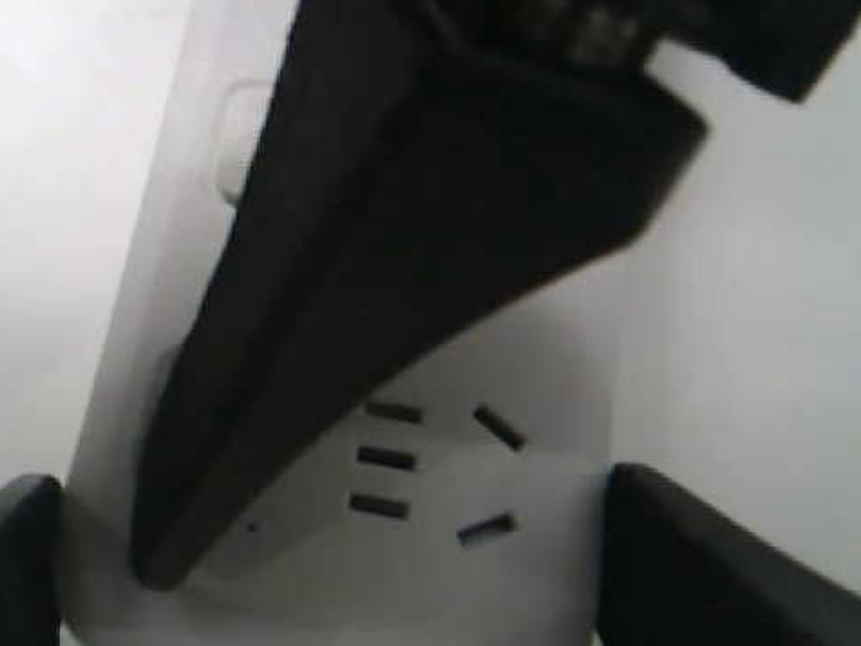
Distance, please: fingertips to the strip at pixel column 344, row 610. Around 11mm to the strip at pixel column 344, row 610.
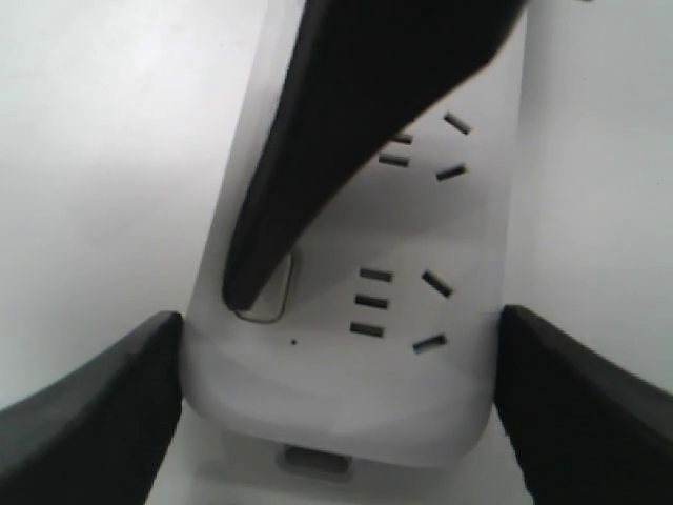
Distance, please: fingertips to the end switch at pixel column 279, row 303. Around 22mm to the end switch at pixel column 279, row 303.
